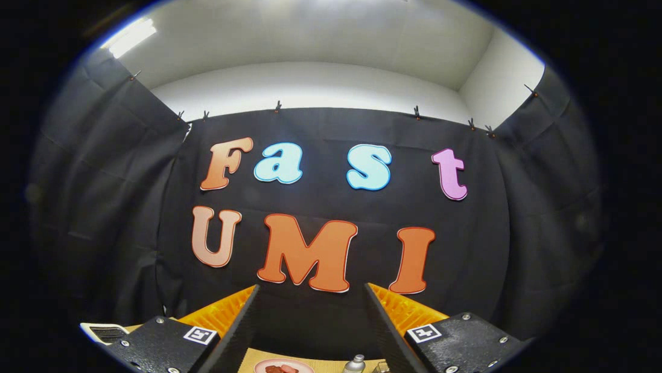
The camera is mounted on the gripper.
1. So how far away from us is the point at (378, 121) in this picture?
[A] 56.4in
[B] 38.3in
[B] 38.3in
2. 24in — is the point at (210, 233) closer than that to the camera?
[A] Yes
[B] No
[B] No
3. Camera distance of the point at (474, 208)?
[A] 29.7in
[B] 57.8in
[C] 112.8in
[A] 29.7in
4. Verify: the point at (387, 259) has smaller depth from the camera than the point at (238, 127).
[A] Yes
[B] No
[A] Yes
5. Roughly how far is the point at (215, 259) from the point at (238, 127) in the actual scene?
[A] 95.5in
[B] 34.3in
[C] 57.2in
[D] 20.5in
[B] 34.3in
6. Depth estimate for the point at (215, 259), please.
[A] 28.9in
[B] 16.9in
[A] 28.9in
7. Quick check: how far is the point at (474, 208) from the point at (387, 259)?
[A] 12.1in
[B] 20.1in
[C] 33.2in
[B] 20.1in
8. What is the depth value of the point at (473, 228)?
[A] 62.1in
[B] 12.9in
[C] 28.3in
[C] 28.3in
